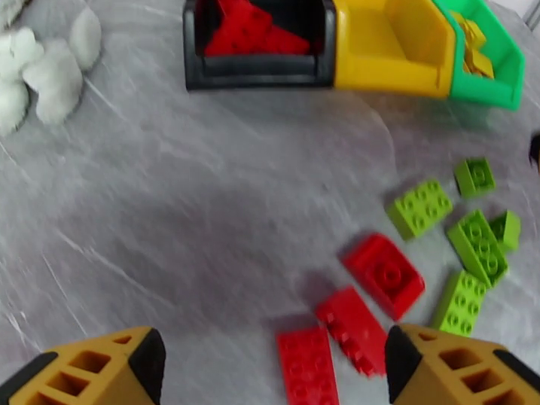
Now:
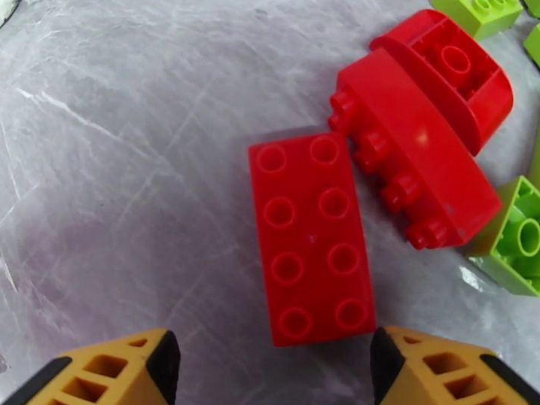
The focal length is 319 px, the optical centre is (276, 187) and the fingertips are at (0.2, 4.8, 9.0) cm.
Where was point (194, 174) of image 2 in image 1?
[238, 339]
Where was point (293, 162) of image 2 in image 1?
[302, 345]
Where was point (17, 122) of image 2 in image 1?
[68, 268]
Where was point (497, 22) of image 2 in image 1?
[428, 230]
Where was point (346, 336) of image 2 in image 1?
out of view
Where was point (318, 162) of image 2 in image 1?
[314, 345]
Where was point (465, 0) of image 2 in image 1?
[408, 217]
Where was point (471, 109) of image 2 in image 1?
[394, 308]
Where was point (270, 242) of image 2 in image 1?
[292, 383]
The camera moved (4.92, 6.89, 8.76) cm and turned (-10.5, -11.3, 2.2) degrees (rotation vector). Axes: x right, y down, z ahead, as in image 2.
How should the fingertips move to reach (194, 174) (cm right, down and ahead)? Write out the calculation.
Match in image 1: (238, 339)
Lens distortion: small
With the camera's turn undone = (238, 339) rotated by (10.5, 11.3, -2.2) degrees = (306, 272)
Parallax in x = 306 − 194 = 112 px
Pixels from centre = 306 − 276 = 30 px
Depth = (focal length × move right − pixels from centre × move ahead) / parallax = (319 × 4.92 − 30 × 8.76) / 112 = (1569.48 − 262.8) / 112 = 1306.68 / 112 = 11.7 cm
Right of the camera = (x − centre x) × depth / focal length = (194 − 276) × 11.7 / 319 = -3.0 cm
Down from the camera = (y − centre y) × depth / focal length = (174 − 187) × 11.7 / 319 = -0.5 cm
From the fingertips = (right, down, depth) − fingertips = (-3.0, -0.5, 11.7) − (0.2, 4.8, 9.0) = (-3.2, -5.3, 2.7) cm
Between the fingers? no
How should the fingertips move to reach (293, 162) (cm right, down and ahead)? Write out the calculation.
Match in image 1: (302, 345)
Lens distortion: too large to triangulate
Depth by eye ≈ 9.5 cm
Right of the camera = (x − centre x) × depth / focal length = (293 − 276) × 9.5 / 319 = 0.5 cm
Down from the camera = (y − centre y) × depth / focal length = (162 − 187) × 9.5 / 319 = -0.7 cm
From the fingertips = (right, down, depth) − fingertips = (0.5, -0.7, 9.5) − (0.2, 4.8, 9.0) = (0.3, -5.5, 0.5) cm
Between the fingers? no
